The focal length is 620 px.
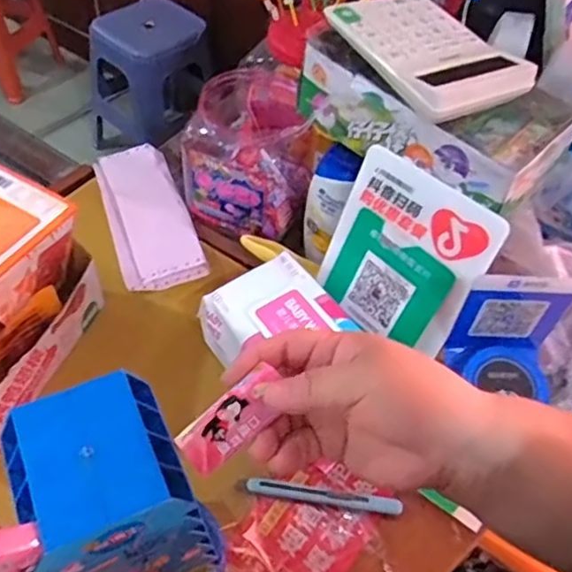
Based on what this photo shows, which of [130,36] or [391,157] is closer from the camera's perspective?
[391,157]

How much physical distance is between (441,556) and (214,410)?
0.295 m

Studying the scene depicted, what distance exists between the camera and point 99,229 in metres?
0.765

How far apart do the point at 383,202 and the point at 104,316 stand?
31.6 cm

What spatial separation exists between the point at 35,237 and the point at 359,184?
0.297 meters

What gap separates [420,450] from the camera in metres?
0.329

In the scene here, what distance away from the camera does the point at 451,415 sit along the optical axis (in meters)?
0.325

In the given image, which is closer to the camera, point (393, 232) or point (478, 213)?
point (478, 213)

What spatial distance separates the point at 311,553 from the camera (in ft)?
1.749

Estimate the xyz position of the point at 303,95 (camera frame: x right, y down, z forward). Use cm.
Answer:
(1.7, -18.7, 60.1)

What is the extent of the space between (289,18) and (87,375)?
44.1 cm

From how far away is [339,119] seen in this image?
0.586 meters

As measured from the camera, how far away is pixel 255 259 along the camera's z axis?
28.07 inches

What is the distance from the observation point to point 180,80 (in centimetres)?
197.0

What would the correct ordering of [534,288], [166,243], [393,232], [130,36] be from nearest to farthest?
[534,288] < [393,232] < [166,243] < [130,36]

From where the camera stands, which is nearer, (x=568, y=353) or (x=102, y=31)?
(x=568, y=353)

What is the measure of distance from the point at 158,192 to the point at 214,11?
56.72 inches

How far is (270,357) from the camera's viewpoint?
1.183ft

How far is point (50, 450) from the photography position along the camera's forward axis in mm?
340

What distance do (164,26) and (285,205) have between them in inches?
55.31

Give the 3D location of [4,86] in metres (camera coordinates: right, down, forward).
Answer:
(-1.036, -0.736, 2.276)

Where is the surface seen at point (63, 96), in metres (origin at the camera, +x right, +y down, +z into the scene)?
(-0.842, -0.715, 2.334)

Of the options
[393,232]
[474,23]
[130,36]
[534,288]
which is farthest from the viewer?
[130,36]
